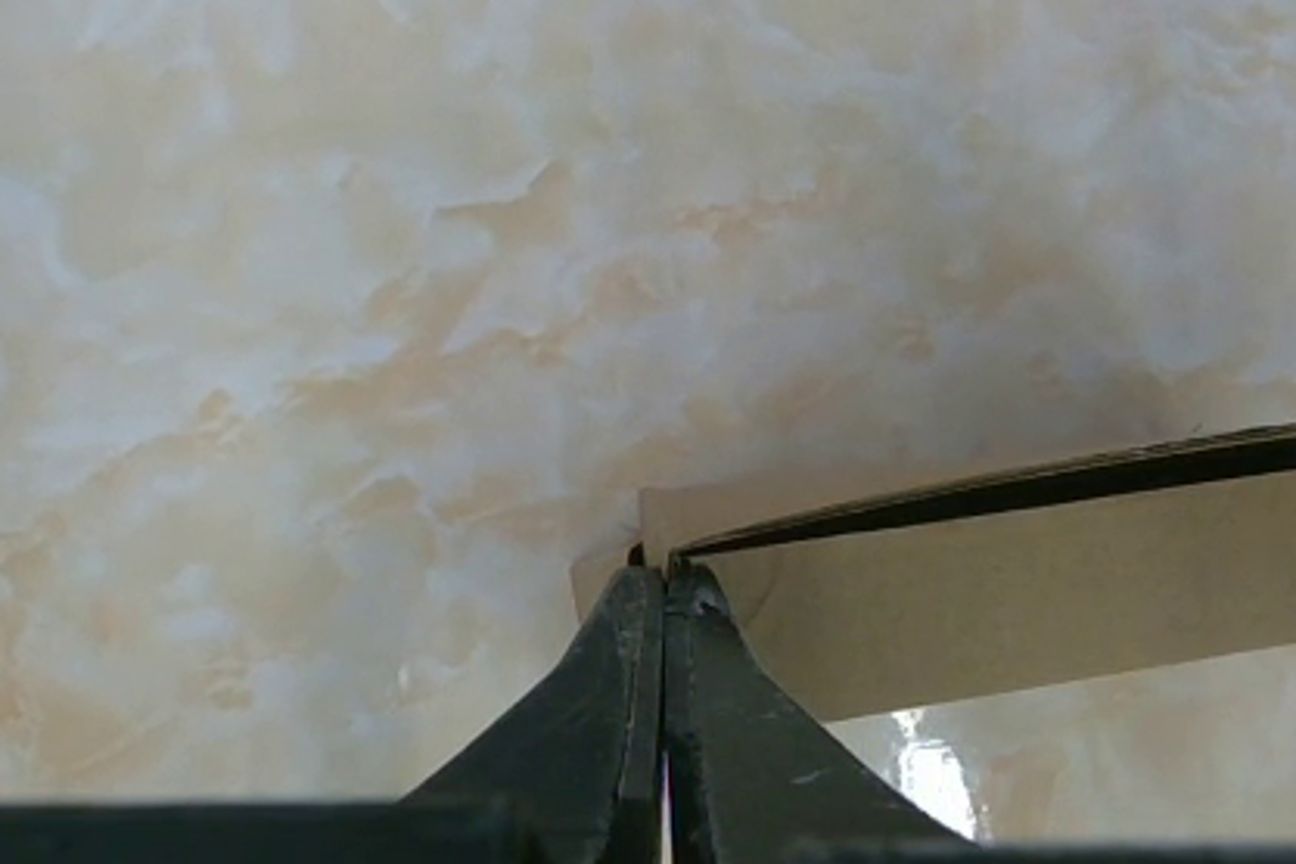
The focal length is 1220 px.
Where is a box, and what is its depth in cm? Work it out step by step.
Pixel: (887, 588)
Edges: (1137, 449), (1160, 662)
Span in the image = sqrt((1160 - 1137)^2 + (662 - 449)^2) = 214 px
Real span ≈ 2.9 cm
Distance = focal length * real span / span in the image = 1220 * 2.9 / 214 = 16.5 cm
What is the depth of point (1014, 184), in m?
0.260
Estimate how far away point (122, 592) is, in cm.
22.0
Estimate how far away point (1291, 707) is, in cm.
25.1
